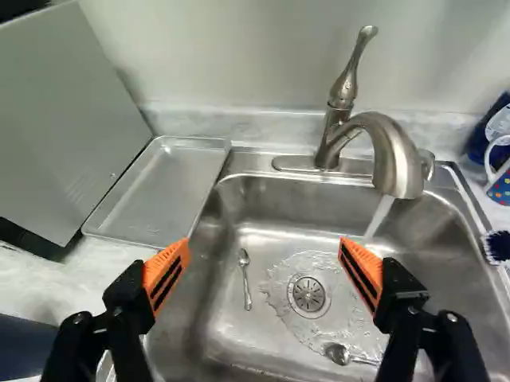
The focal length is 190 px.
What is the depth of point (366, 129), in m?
0.254
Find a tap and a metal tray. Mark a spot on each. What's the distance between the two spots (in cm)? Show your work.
Tap: pixel (402, 166), depth ≈ 20.5 cm
Metal tray: pixel (153, 206), depth ≈ 43.3 cm
Difference in the image plane ≈ 40.5 cm
Depth difference = 43.3 - 20.5 = 22.8 cm
Straight-line distance = √(difference in the image plane² + depth difference²) = √(40.5² + 22.8²) = 46.5 cm
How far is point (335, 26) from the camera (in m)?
0.343
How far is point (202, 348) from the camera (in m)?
0.414
